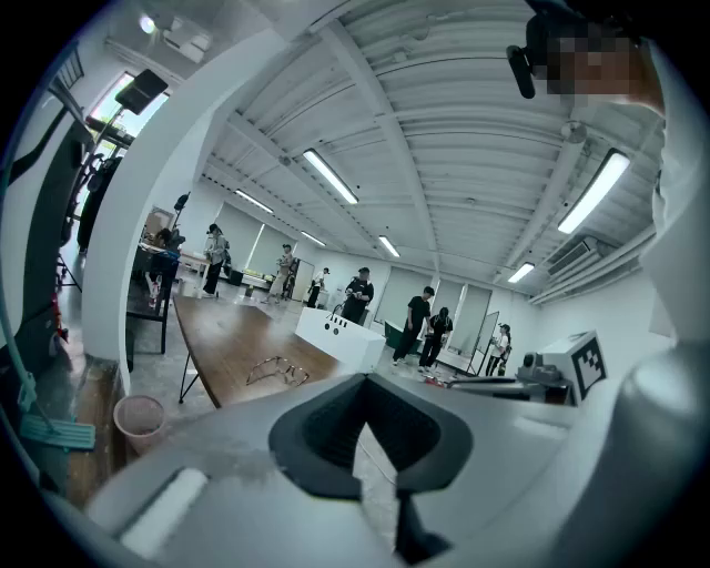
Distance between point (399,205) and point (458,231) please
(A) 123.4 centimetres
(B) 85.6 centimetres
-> (A)
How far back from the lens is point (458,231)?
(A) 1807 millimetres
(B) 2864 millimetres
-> (B)
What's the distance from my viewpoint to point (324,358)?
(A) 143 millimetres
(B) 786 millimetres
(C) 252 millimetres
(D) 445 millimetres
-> (B)
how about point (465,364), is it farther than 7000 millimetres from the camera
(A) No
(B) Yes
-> (A)
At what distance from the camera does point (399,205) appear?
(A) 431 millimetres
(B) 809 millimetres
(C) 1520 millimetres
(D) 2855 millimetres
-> (D)
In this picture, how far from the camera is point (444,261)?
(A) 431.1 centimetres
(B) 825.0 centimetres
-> (A)
